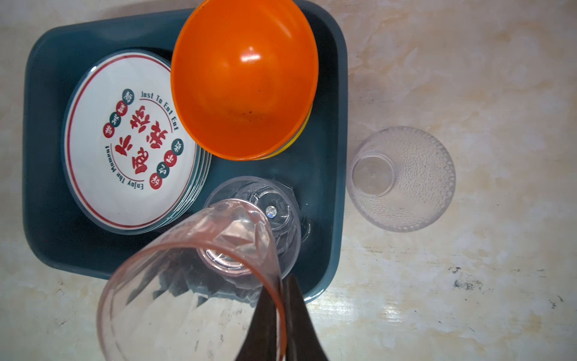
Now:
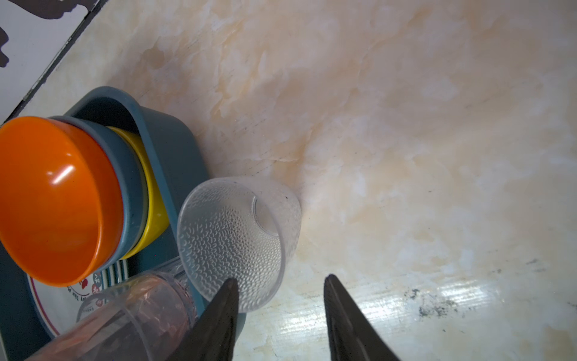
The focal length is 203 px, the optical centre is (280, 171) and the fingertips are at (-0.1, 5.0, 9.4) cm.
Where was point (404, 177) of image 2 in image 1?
[484, 188]
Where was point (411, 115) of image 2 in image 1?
[508, 149]
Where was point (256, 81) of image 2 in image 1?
[399, 67]
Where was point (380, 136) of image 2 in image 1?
[480, 154]
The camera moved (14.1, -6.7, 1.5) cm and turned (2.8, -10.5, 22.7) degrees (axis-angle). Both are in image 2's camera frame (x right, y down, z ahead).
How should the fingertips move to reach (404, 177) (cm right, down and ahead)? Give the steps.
Same point in image 1: (484, 188)
Lens distortion: small
With the camera's turn undone = (484, 188) rotated by (-2.8, 10.5, -22.7) degrees = (564, 95)
Shift in x = 564 - 404 = 160 px
Pixels from centre = 564 - 280 = 284 px
Depth = (focal length × move right - pixels from centre × move ahead) / shift = (203 × 14.1 - 284 × 1.5) / 160 = (2862.3 - 426) / 160 = 2436.3 / 160 = 15.2 cm
Right of the camera = (x - centre x) × depth / focal length = (404 - 280) × 15.2 / 203 = 9.3 cm
Down from the camera = (y - centre y) × depth / focal length = (177 - 171) × 15.2 / 203 = 0.4 cm
Offset = (right, down, depth) - fingertips = (9.3, 0.4, 15.2) - (-0.1, 5.0, 9.4) = (9.4, -4.6, 5.8) cm
Between the fingers? no
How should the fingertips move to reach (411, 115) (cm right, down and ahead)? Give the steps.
Same point in image 1: (508, 149)
Lens distortion: small
With the camera's turn undone = (508, 149) rotated by (-2.8, 10.5, -22.7) degrees = (574, 38)
Shift in x = 574 - 411 = 163 px
Pixels from centre = 574 - 280 = 294 px
Depth = (focal length × move right - pixels from centre × move ahead) / shift = (203 × 14.1 - 294 × 1.5) / 163 = (2862.3 - 441) / 163 = 2421.3 / 163 = 14.9 cm
Right of the camera ≈ 9.7 cm
Down from the camera ≈ -3.8 cm
Offset = (right, down, depth) - fingertips = (9.7, -3.8, 14.9) - (-0.1, 5.0, 9.4) = (9.8, -8.8, 5.5) cm
Between the fingers? no
